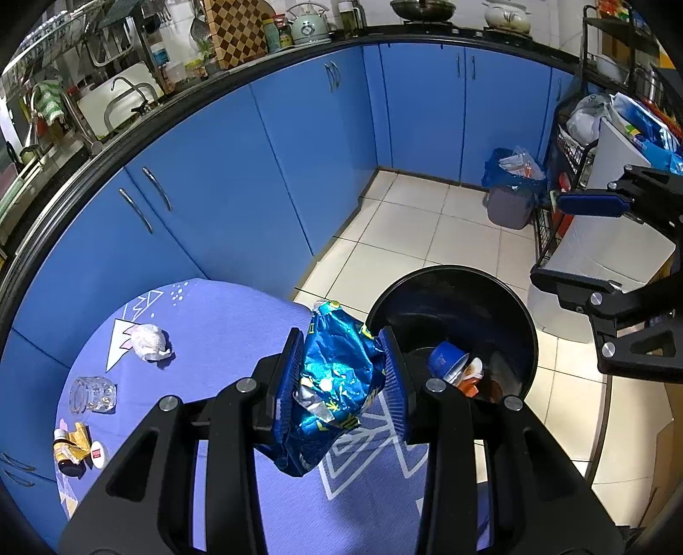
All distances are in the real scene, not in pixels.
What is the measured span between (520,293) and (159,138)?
118.3cm

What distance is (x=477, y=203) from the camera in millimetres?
1155

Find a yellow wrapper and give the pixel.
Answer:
(71,448)

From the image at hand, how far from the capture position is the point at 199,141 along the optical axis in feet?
1.497

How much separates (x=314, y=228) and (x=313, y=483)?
896 mm

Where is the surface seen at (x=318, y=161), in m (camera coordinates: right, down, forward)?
(-0.079, -0.397, 0.869)

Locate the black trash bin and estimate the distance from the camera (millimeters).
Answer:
(525, 337), 268 millimeters

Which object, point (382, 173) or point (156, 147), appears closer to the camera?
point (156, 147)

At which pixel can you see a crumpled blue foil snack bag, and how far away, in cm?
[337, 384], 8.8 cm

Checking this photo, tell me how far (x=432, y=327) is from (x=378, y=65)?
113.0 cm

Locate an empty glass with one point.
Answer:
(93,394)

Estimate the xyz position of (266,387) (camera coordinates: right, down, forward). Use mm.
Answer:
(-23, 35, 75)

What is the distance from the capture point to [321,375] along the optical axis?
0.298 feet

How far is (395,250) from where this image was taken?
3.485 feet

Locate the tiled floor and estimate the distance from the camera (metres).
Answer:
(410, 231), 1.114 metres

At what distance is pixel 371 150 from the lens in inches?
49.16

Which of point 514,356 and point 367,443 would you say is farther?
point 514,356

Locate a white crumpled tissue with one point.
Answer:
[147,342]

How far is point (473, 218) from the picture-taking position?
1.100 m

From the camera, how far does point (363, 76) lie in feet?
3.123

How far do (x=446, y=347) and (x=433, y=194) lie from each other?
0.998 metres

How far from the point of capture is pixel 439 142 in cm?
110.1
